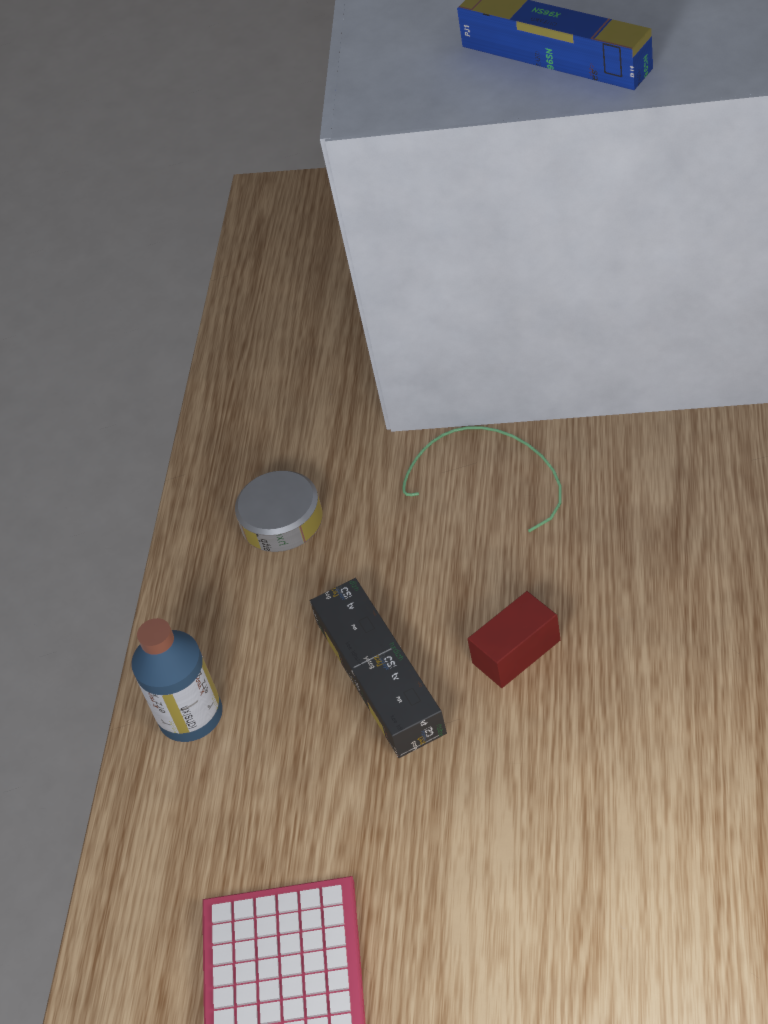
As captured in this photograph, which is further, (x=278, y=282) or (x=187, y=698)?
(x=278, y=282)

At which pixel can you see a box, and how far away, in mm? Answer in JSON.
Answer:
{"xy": [378, 668], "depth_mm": 1507}

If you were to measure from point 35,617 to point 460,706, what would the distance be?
4.418ft

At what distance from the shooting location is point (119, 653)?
8.609 feet

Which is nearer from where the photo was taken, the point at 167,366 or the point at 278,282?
the point at 278,282

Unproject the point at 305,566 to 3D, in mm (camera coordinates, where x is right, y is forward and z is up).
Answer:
(-78, 1649, -54)

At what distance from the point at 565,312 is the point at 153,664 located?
1.712ft

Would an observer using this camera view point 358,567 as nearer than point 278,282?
Yes

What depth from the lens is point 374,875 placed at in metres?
1.416

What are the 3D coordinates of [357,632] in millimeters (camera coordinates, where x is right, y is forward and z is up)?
(-25, 1537, -112)

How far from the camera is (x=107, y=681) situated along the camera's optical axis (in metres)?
2.592

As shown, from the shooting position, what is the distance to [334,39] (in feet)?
5.131

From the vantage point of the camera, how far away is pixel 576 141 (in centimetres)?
145.3

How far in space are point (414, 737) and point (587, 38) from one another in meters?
0.628

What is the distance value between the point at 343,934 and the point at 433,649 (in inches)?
11.89

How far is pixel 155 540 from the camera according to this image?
1.703 meters

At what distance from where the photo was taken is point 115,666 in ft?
8.558

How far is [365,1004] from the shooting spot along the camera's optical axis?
1.342 metres
